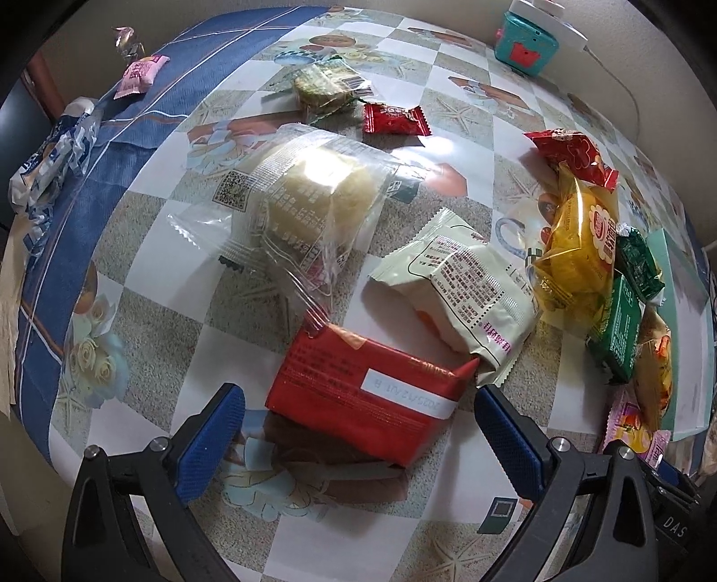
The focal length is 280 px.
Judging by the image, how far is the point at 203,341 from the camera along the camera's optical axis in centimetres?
12.0

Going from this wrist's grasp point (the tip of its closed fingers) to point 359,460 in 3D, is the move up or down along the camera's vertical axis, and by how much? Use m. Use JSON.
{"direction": "down", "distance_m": 0.036}

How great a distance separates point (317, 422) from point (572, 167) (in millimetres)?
253

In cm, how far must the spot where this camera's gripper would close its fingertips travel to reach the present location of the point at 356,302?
3.7

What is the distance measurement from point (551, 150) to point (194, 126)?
0.950 ft

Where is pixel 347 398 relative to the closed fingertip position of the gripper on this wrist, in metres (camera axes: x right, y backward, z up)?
(-0.003, 0.035, 0.002)

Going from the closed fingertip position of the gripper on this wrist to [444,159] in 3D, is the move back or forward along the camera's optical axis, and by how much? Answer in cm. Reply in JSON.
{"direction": "forward", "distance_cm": 3.0}

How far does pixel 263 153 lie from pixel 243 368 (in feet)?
0.316

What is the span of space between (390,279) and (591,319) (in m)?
0.153

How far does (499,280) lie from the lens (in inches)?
4.77

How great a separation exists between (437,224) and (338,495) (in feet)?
0.480

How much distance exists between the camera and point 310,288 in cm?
10.8

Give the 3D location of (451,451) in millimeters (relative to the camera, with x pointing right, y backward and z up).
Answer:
(47, -117, -71)

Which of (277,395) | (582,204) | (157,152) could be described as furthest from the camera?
(157,152)

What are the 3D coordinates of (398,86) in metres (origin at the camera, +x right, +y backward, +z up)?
(0.035, -0.179, 0.191)

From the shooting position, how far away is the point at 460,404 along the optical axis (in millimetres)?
124

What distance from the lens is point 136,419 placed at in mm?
105

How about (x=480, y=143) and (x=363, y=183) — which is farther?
(x=480, y=143)

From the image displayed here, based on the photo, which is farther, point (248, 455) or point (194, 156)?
point (194, 156)

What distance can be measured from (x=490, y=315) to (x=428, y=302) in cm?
3.0

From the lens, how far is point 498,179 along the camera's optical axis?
0.529 ft

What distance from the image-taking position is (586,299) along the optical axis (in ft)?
0.463

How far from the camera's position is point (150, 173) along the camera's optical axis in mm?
140

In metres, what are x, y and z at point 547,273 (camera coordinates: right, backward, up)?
(0.106, -0.126, 0.019)

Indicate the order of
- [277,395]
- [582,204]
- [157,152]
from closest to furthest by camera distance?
[277,395] < [582,204] < [157,152]

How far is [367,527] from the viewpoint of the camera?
10.3 centimetres

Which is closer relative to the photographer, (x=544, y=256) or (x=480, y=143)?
(x=544, y=256)
